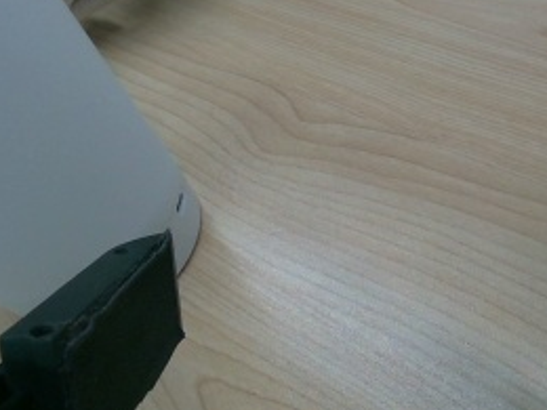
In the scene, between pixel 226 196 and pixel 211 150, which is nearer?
pixel 226 196

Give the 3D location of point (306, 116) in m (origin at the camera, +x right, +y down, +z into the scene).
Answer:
(0.017, -0.043, 0.224)

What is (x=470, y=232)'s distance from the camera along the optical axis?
158mm

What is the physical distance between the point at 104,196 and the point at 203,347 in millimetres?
61

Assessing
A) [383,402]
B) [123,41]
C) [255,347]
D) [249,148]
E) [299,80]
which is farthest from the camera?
[123,41]

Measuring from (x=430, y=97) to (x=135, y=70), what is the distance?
18.2 cm

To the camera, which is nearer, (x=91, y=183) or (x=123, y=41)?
(x=91, y=183)

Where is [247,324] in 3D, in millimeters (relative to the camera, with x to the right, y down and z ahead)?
(-9, 43, 164)

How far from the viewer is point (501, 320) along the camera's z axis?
13.6 centimetres

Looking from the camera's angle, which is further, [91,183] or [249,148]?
[249,148]

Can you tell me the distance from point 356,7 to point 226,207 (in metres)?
0.154

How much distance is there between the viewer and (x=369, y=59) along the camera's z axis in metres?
0.237

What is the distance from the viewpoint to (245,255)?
0.601 feet

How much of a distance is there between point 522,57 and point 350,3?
11.3 centimetres

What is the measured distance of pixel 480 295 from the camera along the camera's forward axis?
0.468 ft

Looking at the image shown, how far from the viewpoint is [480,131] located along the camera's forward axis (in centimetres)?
18.5

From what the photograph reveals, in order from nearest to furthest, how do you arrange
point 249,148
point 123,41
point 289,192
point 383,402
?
point 383,402 < point 289,192 < point 249,148 < point 123,41

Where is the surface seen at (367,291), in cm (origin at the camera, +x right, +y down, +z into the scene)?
(3.3, 3.0, 15.7)

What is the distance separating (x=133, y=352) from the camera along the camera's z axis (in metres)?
0.078

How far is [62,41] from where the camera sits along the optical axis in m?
0.140

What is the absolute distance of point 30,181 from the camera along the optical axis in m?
0.136

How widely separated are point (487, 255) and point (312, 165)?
0.276 ft

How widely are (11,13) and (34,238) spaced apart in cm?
6.0
